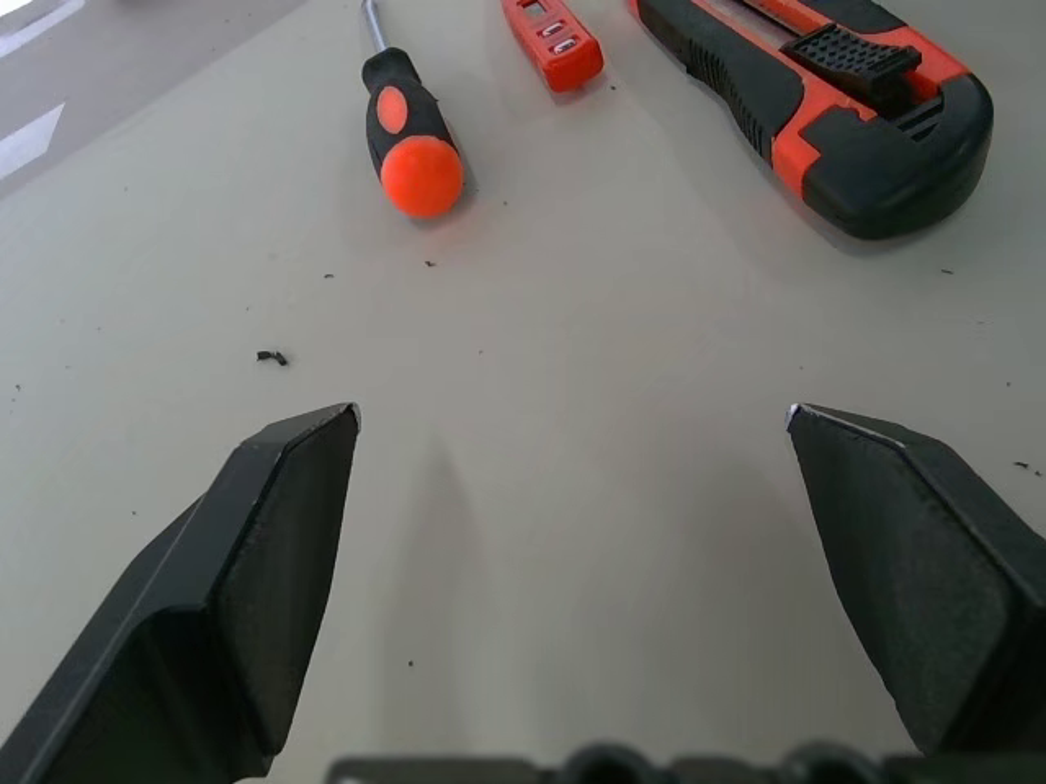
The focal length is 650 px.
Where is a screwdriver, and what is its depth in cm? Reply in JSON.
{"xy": [415, 155], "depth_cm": 17.3}
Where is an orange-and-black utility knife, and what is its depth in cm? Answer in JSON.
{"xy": [870, 121], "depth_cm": 13.0}
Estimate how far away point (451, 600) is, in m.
0.120
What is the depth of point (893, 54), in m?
0.136
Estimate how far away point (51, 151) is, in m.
0.351
